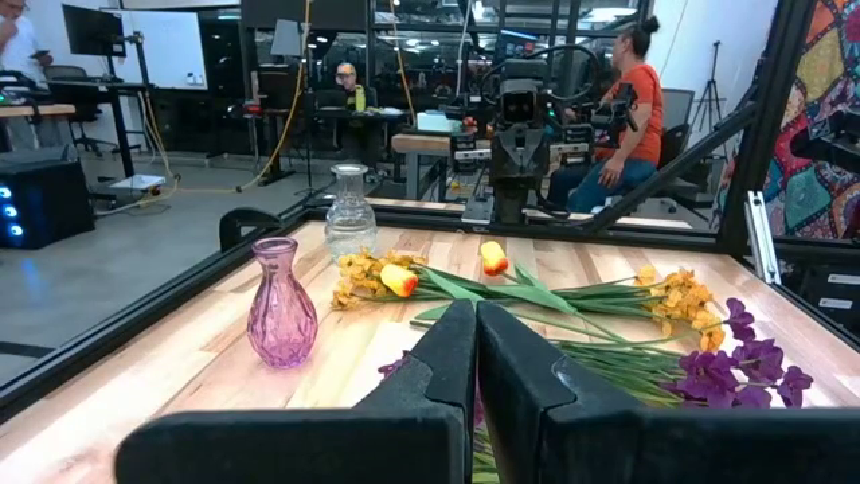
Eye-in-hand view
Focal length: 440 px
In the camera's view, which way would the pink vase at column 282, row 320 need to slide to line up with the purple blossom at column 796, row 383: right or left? Right.
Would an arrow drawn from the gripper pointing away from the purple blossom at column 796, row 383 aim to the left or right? Left.
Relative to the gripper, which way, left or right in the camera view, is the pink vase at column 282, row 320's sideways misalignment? Left.
